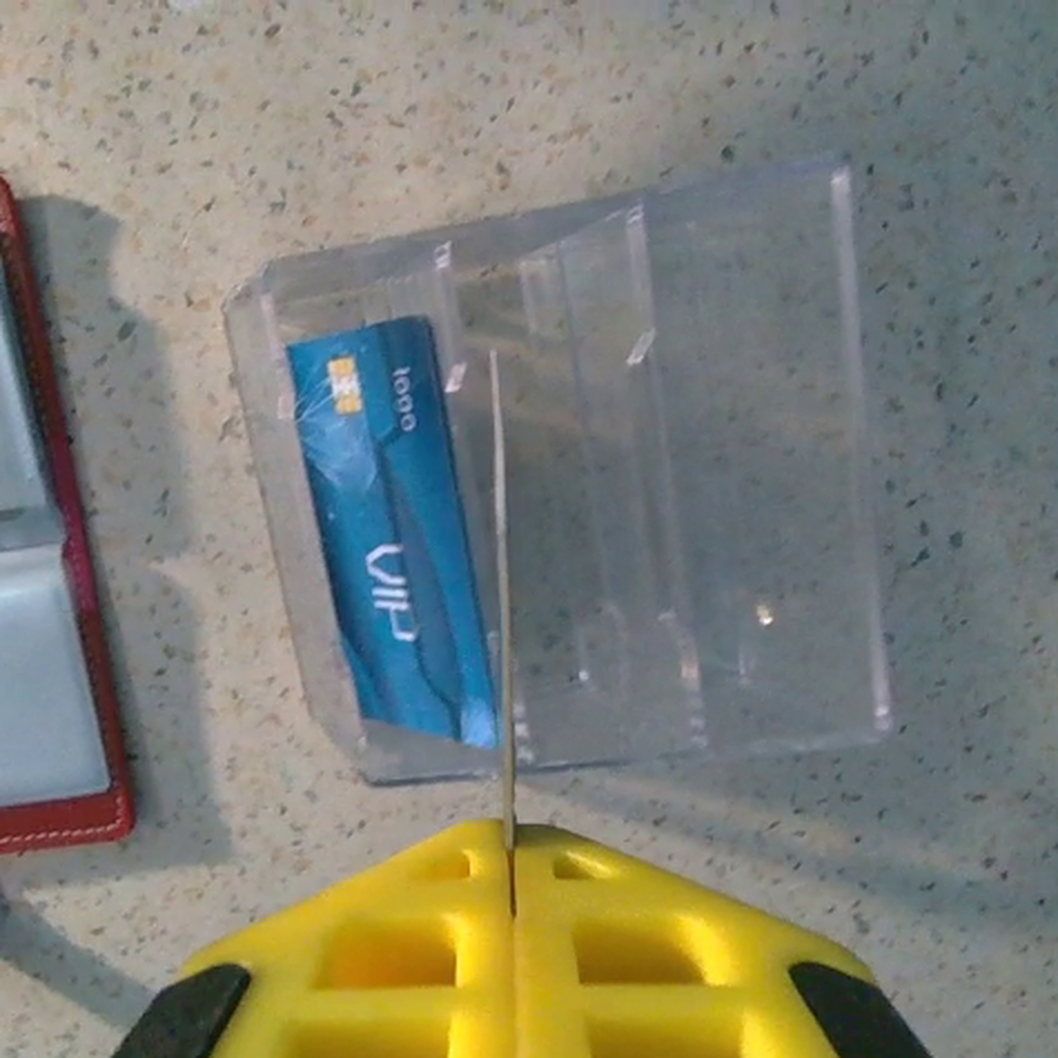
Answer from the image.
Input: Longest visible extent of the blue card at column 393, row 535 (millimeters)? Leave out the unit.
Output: 85
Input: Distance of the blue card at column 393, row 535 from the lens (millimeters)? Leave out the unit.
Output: 175
